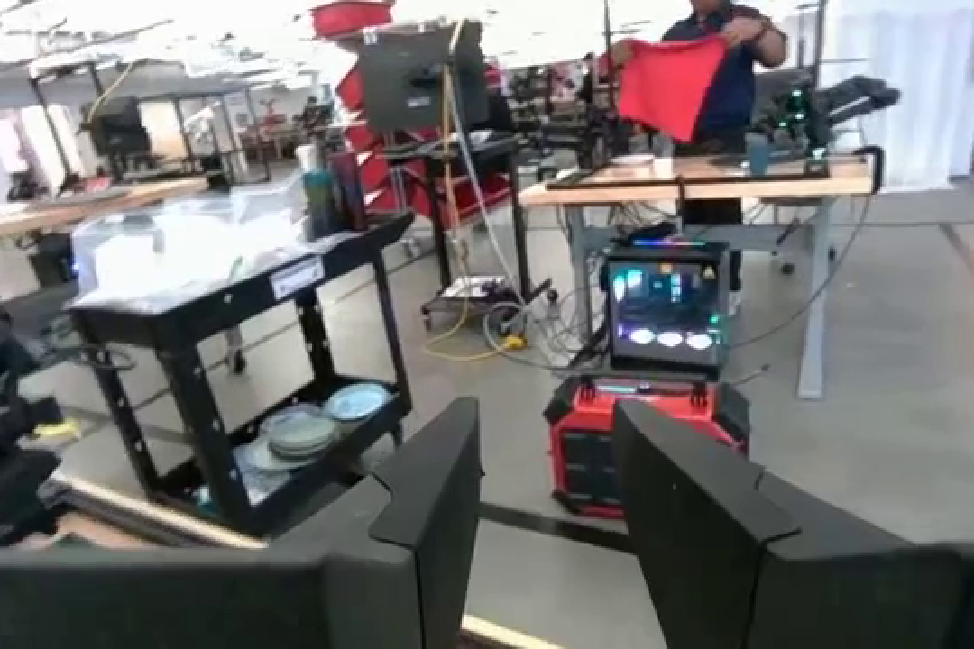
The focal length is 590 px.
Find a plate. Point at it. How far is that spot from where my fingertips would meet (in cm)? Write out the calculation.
Where the fingertips would meet: pixel (552, 424), depth ≈ 10.9 cm
Plate: pixel (352, 404), depth ≈ 207.4 cm
Forward = object depth - fingertip depth = 207.4 - 10.9 = 196.5 cm
Right of the fingertips ≈ -51.5 cm
Down from the fingertips ≈ 26.4 cm
Straight-line distance = √(forward² + right² + down²) = √(196.5² + (-51.5)² + 26.4²) = 204.8 cm
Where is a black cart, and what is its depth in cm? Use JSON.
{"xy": [168, 330], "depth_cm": 137.6}
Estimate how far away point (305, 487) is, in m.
1.779
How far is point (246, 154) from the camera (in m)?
4.864
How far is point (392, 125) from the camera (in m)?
3.049
